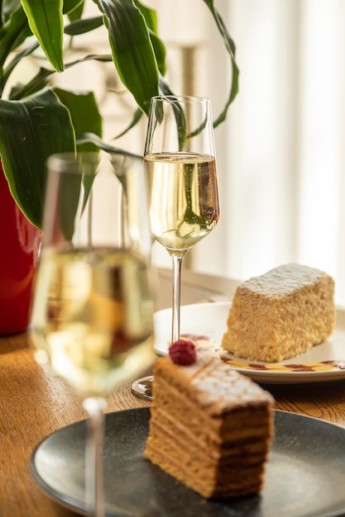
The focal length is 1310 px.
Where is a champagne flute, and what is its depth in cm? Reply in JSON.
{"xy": [93, 288], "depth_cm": 58.0}
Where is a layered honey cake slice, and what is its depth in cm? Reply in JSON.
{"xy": [209, 426], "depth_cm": 65.4}
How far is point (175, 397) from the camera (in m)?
0.686
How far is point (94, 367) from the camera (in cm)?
58.5
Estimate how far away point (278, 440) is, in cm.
73.7
